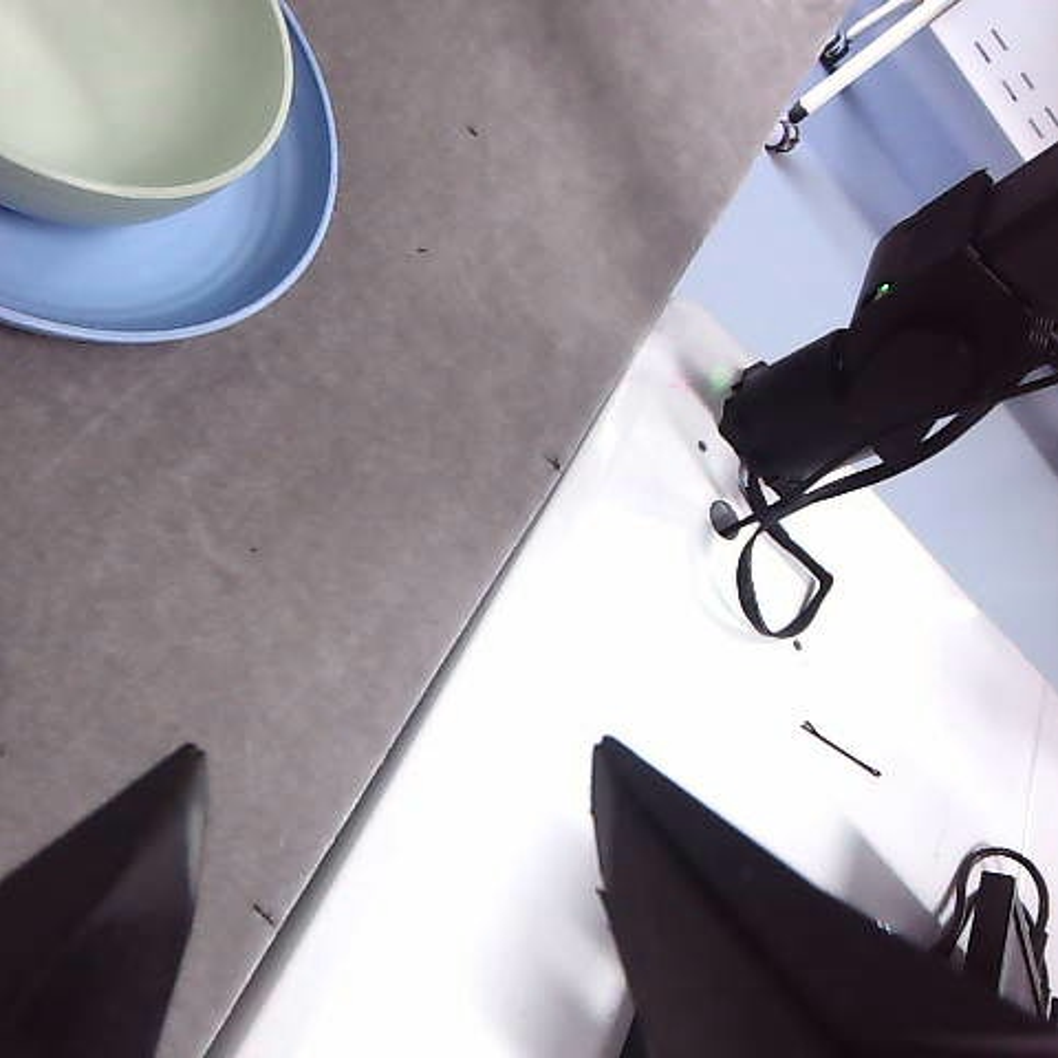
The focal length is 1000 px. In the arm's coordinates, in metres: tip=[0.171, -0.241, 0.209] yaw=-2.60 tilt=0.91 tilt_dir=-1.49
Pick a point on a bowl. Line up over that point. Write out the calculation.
Bowl: pixel (80, 91)
Going straight down, the gripper lands at: (60, 893)
Error right in the picture ≈ -0.033 m, ignoring height (the point only appears right of the landing spot because of the viewpoint)
Error up in the picture ≈ 0.259 m
Picture right, in the arm's axes = (cos(yaw), sin(yaw)) = (cos(-2.60), sin(-2.60)) = (-0.857, -0.516)
Picture up, in the arm's axes = (-sin(yaw), cos(yaw)) = (0.516, -0.857)
Move = error right × picture right + error up × picture up = -0.033 × (-0.857, -0.516) + 0.259 × (0.516, -0.857) = (0.162, -0.205) m
New position = tip + move = (0.171, -0.241) + (0.162, -0.205) = (0.333, -0.446) m
Length of the move = √(0.162² + (-0.205)²) = 0.261 m
Lined up before moving (within 0.02 m)? 0.261 ≥ 0.02, so no
